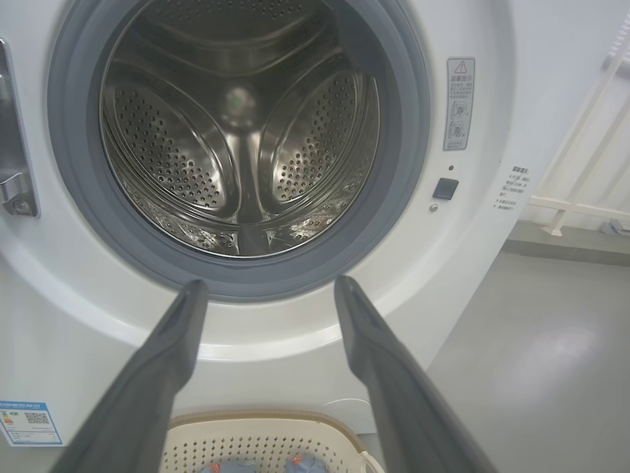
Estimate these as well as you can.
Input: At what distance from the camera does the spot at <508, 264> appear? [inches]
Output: 55.4
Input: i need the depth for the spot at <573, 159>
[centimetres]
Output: 151.6
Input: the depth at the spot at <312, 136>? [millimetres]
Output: 654
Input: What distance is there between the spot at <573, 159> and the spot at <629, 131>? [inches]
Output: 9.9
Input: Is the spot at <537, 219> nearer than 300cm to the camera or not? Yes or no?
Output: Yes.
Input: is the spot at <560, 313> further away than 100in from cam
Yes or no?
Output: No.
